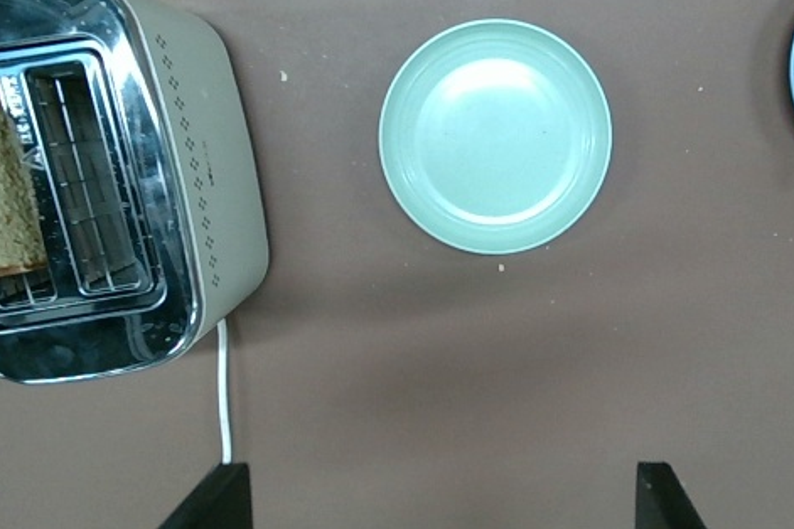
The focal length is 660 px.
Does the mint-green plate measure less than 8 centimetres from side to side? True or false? False.
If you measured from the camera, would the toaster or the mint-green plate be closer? The toaster is in front.
